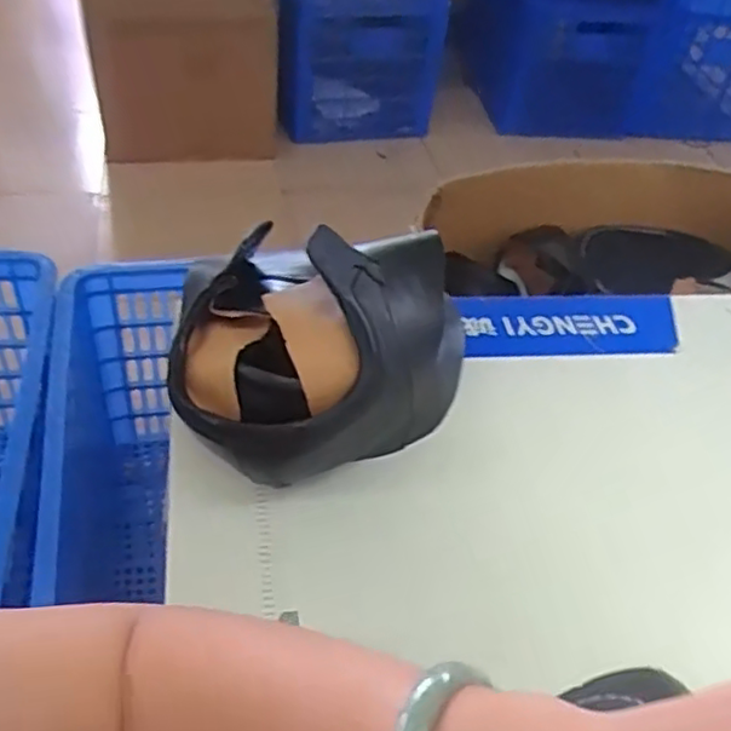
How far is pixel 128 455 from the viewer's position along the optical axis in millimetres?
1056

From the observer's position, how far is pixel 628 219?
120.1cm

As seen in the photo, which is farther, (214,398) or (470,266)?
(470,266)

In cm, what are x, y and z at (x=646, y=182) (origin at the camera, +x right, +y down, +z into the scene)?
(41.1, -26.6, 116.1)

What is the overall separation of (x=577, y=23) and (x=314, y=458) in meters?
2.29

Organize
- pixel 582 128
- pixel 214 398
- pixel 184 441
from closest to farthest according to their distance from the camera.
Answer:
pixel 214 398 < pixel 184 441 < pixel 582 128

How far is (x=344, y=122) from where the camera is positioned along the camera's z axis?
2538mm

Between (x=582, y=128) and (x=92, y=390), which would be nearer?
(x=92, y=390)

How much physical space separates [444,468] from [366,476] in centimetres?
5.9

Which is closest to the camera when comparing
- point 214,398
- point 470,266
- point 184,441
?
point 214,398

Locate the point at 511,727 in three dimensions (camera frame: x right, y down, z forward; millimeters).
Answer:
(35, 88, 183)

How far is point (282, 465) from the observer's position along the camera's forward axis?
0.44 meters

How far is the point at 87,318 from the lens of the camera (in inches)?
37.23

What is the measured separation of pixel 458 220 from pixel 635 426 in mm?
612

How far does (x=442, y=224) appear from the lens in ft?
3.68

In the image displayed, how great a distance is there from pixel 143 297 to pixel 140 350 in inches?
3.68

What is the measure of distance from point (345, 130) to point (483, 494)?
7.232 feet

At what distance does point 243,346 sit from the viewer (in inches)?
18.16

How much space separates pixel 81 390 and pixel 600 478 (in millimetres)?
706

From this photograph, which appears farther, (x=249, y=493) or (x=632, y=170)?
(x=632, y=170)

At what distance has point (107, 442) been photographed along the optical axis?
1.05 m

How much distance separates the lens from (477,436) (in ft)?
1.79

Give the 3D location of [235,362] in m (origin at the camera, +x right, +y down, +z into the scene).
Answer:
(-0.076, -0.001, 0.456)
